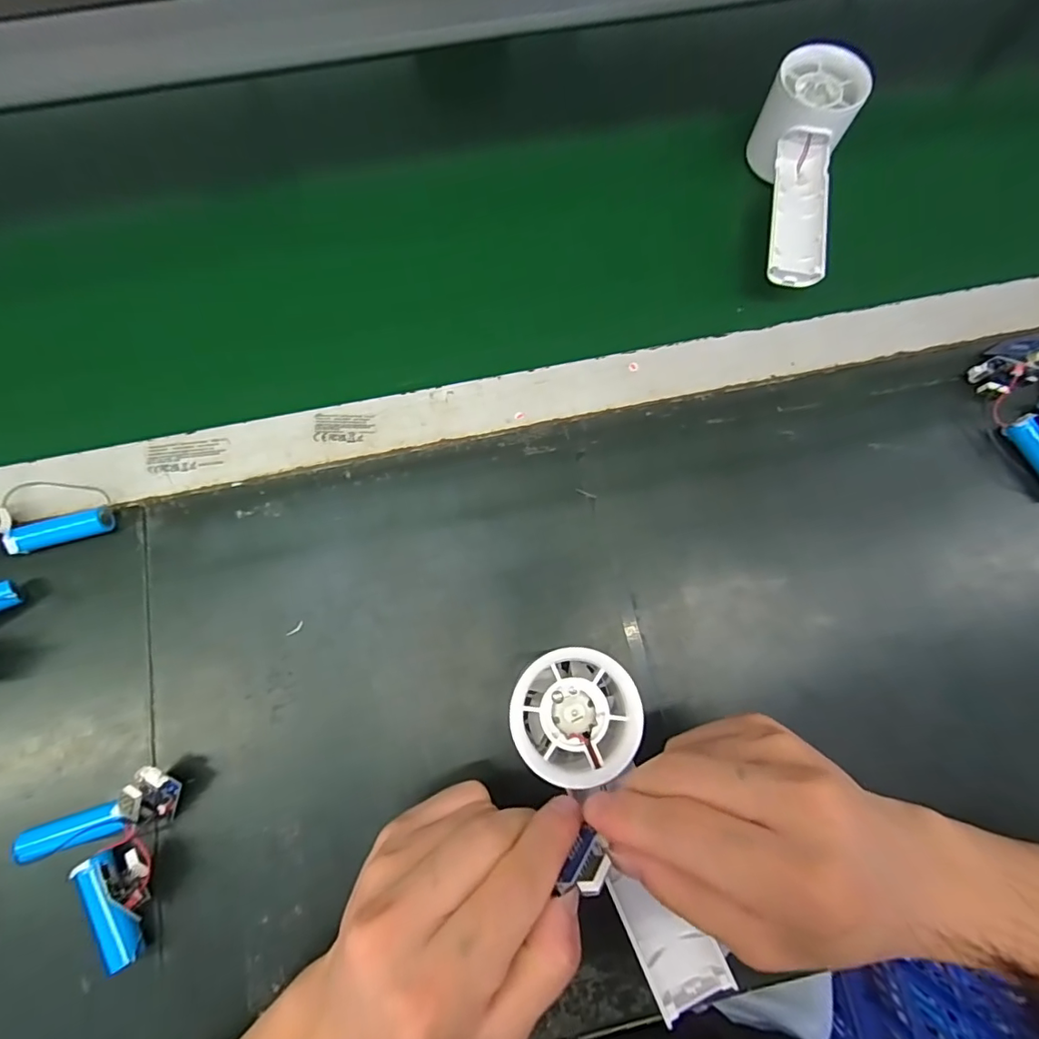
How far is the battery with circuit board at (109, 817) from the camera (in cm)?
24.8
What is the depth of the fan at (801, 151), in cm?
32.7
